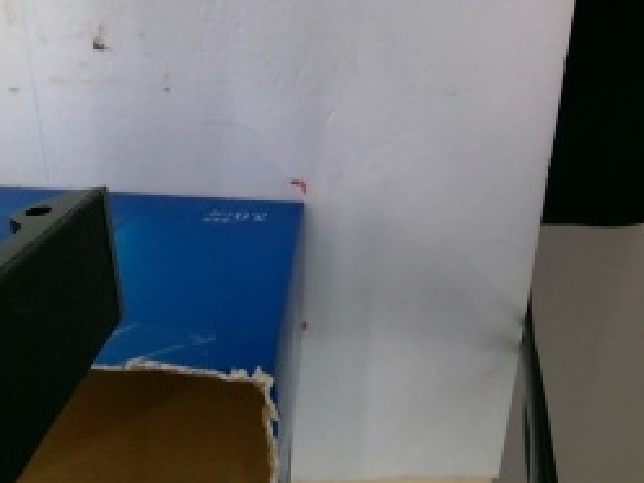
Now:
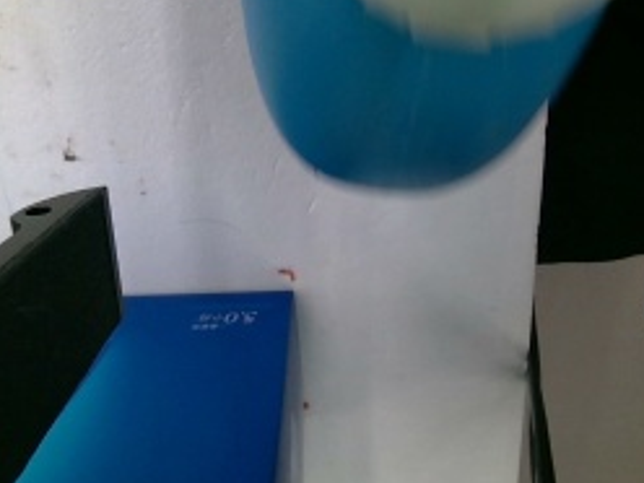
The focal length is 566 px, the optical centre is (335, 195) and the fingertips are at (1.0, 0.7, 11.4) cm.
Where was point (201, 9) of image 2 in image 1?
out of view
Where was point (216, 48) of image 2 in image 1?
out of view
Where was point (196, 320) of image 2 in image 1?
[207, 215]
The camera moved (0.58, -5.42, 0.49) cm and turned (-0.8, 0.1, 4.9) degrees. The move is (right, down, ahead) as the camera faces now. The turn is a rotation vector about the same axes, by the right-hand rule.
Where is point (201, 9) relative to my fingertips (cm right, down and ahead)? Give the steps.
Same point in image 1: out of view, so can't triangulate
Depth ~ 28.0 cm
Right of the camera = (x - centre x) * depth / focal length = (201 - 335) * 28.0 / 566 = -6.6 cm
Down from the camera = (y - centre y) * depth / focal length = (9 - 195) * 28.0 / 566 = -9.2 cm
From the fingertips = (right, down, depth) - fingertips = (-6.6, -9.2, 28.0) - (1.0, 0.7, 11.4) = (-7.6, -9.9, 16.6) cm
Between the fingers? no
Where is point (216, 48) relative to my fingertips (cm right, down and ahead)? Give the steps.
Same point in image 1: out of view, so can't triangulate
Depth ~ 28.6 cm
Right of the camera = (x - centre x) * depth / focal length = (216 - 335) * 28.6 / 566 = -6.0 cm
Down from the camera = (y - centre y) * depth / focal length = (48 - 195) * 28.6 / 566 = -7.4 cm
From the fingertips = (right, down, depth) - fingertips = (-6.0, -7.4, 28.6) - (1.0, 0.7, 11.4) = (-7.0, -8.1, 17.2) cm
Between the fingers? no
